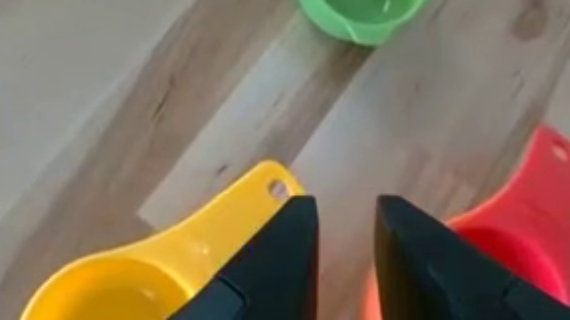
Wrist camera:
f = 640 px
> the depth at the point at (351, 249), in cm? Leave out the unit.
31.6
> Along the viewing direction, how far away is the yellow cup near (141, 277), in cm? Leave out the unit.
26.3
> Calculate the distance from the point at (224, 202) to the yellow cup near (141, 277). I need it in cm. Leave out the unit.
4.5
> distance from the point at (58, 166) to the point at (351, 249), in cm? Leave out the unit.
14.3
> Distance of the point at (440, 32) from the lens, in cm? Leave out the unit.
35.1
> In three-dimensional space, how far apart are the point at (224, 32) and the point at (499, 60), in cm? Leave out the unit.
15.6
